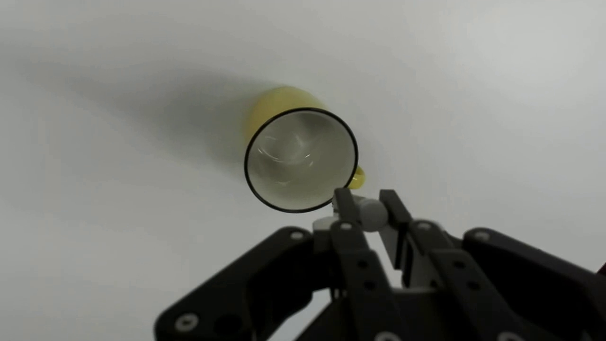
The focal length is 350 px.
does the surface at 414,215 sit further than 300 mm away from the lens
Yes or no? Yes.
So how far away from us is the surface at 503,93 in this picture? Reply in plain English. About 397 mm.
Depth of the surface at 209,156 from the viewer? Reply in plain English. 360 mm, roughly.
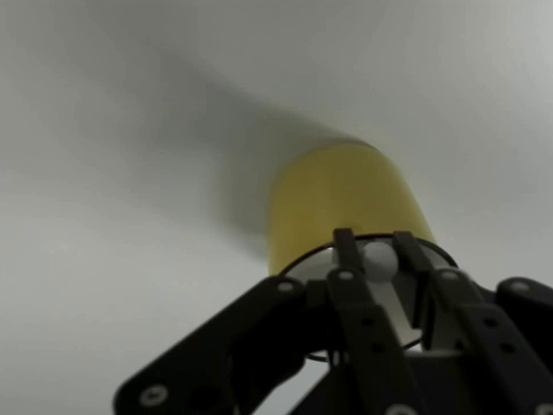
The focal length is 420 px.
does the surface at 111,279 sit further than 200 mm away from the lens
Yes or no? Yes.
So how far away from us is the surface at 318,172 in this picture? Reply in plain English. About 219 mm.
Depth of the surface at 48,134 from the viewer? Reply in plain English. 235 mm, roughly.
